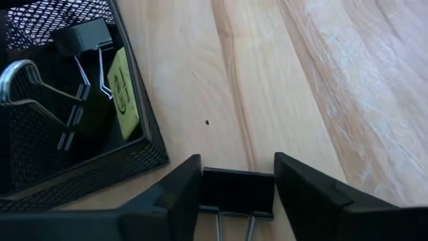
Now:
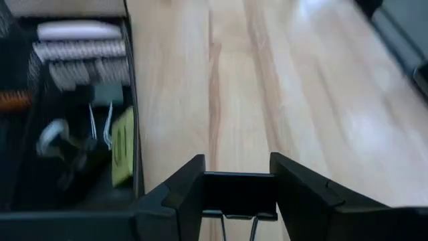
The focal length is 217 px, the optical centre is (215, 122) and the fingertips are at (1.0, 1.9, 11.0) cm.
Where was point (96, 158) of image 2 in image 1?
[100, 111]
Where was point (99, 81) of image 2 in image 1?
[76, 20]
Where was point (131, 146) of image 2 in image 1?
[131, 89]
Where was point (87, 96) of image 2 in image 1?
[69, 43]
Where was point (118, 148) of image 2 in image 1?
[120, 94]
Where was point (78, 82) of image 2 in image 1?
[51, 28]
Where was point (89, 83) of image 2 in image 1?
[65, 26]
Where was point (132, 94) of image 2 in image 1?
[121, 34]
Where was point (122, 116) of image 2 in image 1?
[115, 60]
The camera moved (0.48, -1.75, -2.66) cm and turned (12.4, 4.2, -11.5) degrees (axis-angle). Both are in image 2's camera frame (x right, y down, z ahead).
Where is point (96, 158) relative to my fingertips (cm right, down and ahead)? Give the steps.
In image 1: (100, 111)
Lens distortion: small
With the camera's turn undone = (100, 111) rotated by (-12.4, -4.2, 11.5) degrees = (79, 133)
Shift in y = 133 - 158 = -25 px
Pixels from centre = 133 - 122 = 11 px
Depth = (focal length * move down - pixels from centre * move ahead) / shift = (217 * (-1.75) - 11 * (-2.66)) / (-25) = (-379.75 - (-29.26)) / (-25) = -350.49 / (-25) = 14.0 cm
Right of the camera = (x - centre x) * depth / focal length = (96 - 215) * 14.0 / 217 = -7.7 cm
Down from the camera = (y - centre y) * depth / focal length = (158 - 122) * 14.0 / 217 = 2.3 cm
Offset = (right, down, depth) - fingertips = (-7.7, 2.3, 14.0) - (1.0, 1.9, 11.0) = (-8.7, 0.4, 3.0) cm
Would closing now pinch that exact spot? no
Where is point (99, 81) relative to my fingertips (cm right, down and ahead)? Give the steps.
In image 1: (76, 20)
Lens distortion: small
With the camera's turn undone = (76, 20) rotated by (-12.4, -4.2, 11.5) degrees = (84, 44)
Shift in y = 44 - 81 = -37 px
Pixels from centre = 44 - 122 = -78 px
Depth = (focal length * move down - pixels from centre * move ahead) / shift = (217 * (-1.75) - (-78) * (-2.66)) / (-37) = (-379.75 - 207.48) / (-37) = -587.23 / (-37) = 15.9 cm
Right of the camera = (x - centre x) * depth / focal length = (99 - 215) * 15.9 / 217 = -8.5 cm
Down from the camera = (y - centre y) * depth / focal length = (81 - 122) * 15.9 / 217 = -3.0 cm
Offset = (right, down, depth) - fingertips = (-8.5, -3.0, 15.9) - (1.0, 1.9, 11.0) = (-9.5, -4.9, 4.9) cm
Would closing now pinch that exact spot? no
